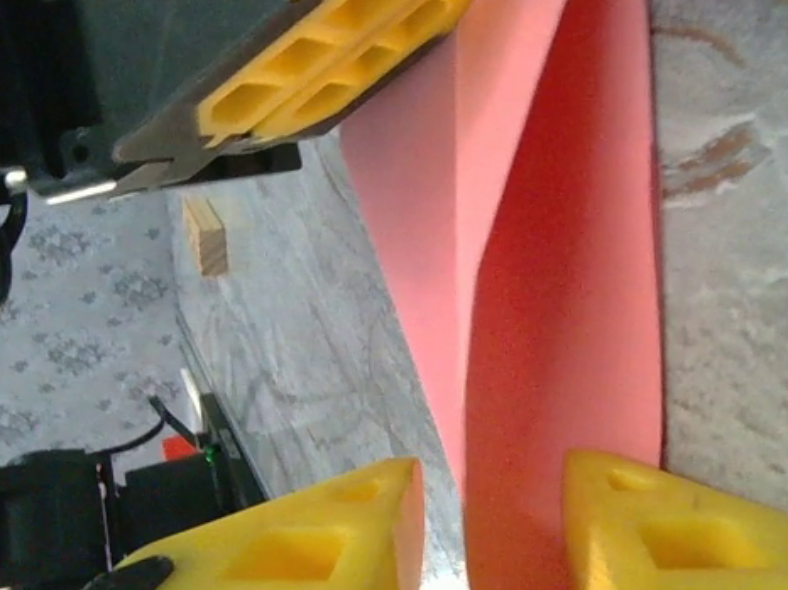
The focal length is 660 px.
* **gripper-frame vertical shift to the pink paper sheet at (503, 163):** up: 38 millimeters
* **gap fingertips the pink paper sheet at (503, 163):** 48 millimeters
